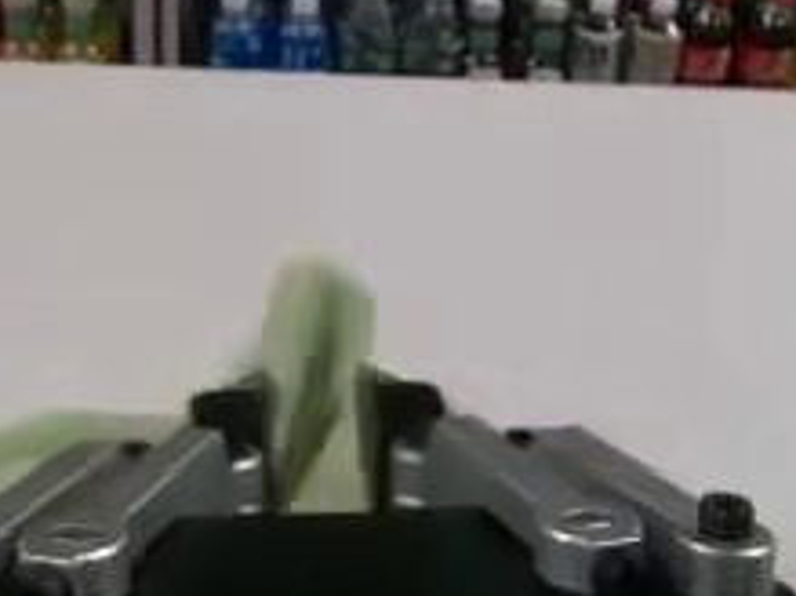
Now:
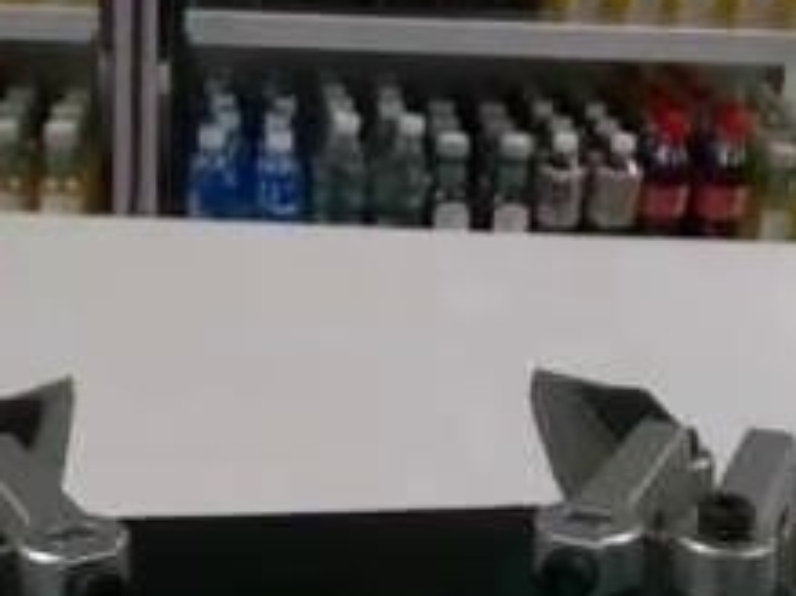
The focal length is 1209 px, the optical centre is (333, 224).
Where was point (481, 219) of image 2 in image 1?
[515, 74]
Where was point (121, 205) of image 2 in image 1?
[143, 71]
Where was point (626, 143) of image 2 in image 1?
[667, 4]
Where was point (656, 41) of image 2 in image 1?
out of view
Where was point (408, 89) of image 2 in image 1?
out of view
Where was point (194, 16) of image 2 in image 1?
out of view
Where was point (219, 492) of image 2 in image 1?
[238, 348]
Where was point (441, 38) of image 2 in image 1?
out of view
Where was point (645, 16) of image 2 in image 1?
out of view
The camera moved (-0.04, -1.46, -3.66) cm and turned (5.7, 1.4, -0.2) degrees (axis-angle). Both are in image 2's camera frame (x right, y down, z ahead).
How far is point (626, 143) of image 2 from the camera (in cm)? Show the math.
Match in image 1: (667, 4)
Lens distortion: small
Without the rotation = (667, 4) rotated by (-5.7, -1.4, 0.2) degrees = (632, 129)
Disparity in y = 129 - 143 = -14 px
Pixels from centre = 129 - 224 = -95 px
Depth = (focal length * move down - pixels from centre * move ahead) / disparity = (1209 * (-1.46) - (-95) * (-3.66)) / (-14) = (-1765.14 - 347.7) / (-14) = -2112.84 / (-14) = 150.9 cm
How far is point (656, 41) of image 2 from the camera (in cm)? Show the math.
Match in image 1: out of view, so can't triangulate
Estimated depth: about 145.4 cm
